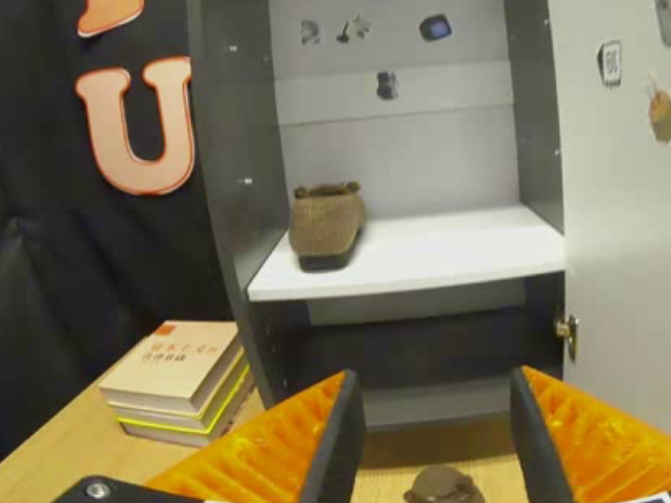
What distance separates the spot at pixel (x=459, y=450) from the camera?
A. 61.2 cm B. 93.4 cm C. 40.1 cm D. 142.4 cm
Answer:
A
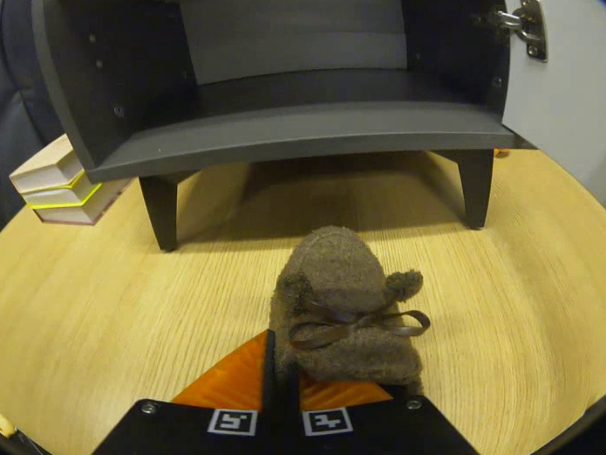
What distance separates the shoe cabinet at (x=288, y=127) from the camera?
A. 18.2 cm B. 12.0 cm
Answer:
A
